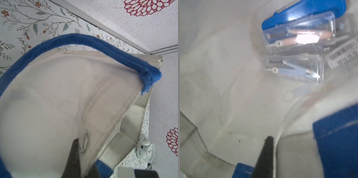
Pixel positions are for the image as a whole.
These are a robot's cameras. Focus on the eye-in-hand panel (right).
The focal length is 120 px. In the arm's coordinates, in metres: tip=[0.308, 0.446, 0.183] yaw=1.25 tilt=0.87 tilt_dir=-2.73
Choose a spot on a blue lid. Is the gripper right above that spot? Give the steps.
Blue lid: at (312, 9)
Going straight down, the gripper lands at: (280, 144)
Error right in the image ~ -0.003 m
Error up in the image ~ 0.165 m
Image right, in the arm's axes = (cos(yaw), sin(yaw)) = (cos(1.25), sin(1.25)) = (0.315, 0.949)
Image up, in the arm's axes = (-sin(yaw), cos(yaw)) = (-0.949, 0.315)
Move = error right * image right + error up * image up = -0.003 * (0.315, 0.949) + 0.165 * (-0.949, 0.315) = (-0.158, 0.049) m
New position = tip + move = (0.308, 0.446) + (-0.158, 0.049) = (0.150, 0.495) m
Distance to move = sqrt((-0.158)**2 + 0.049**2) = 0.165 m
Lined up (within 0.02 m)? 0.165 >= 0.02, so no
